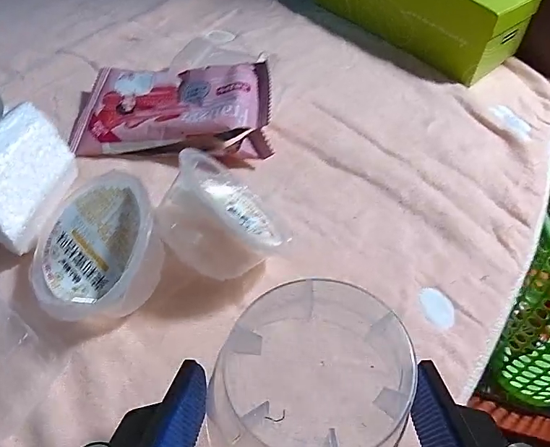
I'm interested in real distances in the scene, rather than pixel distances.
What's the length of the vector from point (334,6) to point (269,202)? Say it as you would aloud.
two hundred ninety-eight millimetres
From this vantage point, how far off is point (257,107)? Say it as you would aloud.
two hundred sixty-nine millimetres
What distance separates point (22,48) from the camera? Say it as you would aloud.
three hundred forty-two millimetres
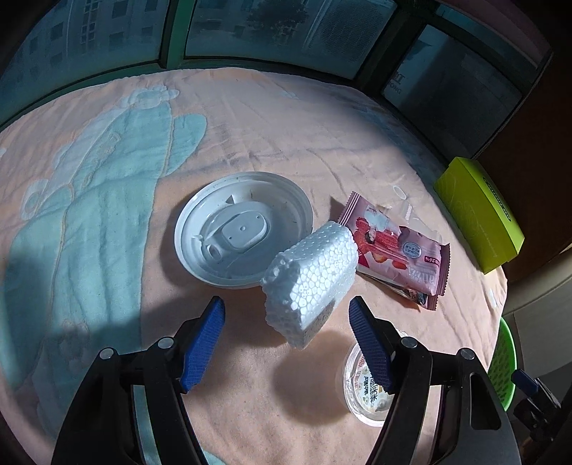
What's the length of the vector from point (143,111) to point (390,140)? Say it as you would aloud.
four hundred sixty millimetres
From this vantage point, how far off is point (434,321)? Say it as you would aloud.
one hundred eighty-six millimetres
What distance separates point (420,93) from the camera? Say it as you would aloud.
six hundred twenty-six millimetres
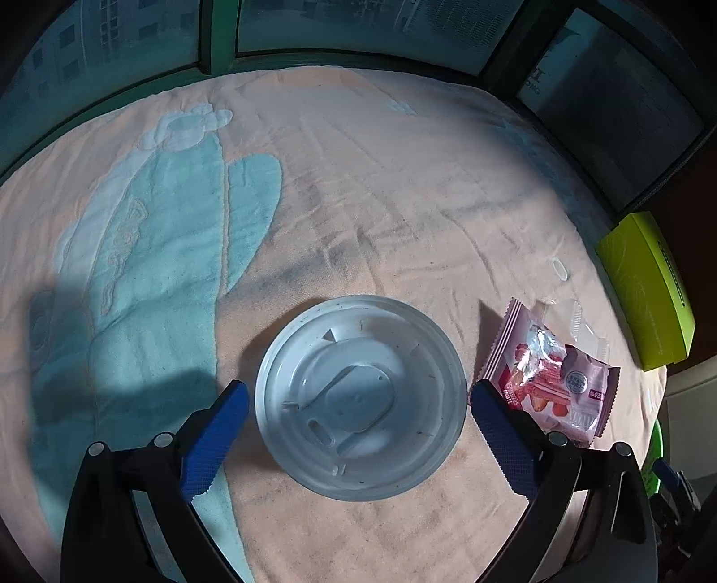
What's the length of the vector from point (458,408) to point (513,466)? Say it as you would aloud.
forty-three millimetres
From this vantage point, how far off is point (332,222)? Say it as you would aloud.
one hundred seventy-nine millimetres
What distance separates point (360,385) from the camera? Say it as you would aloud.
one hundred nineteen millimetres
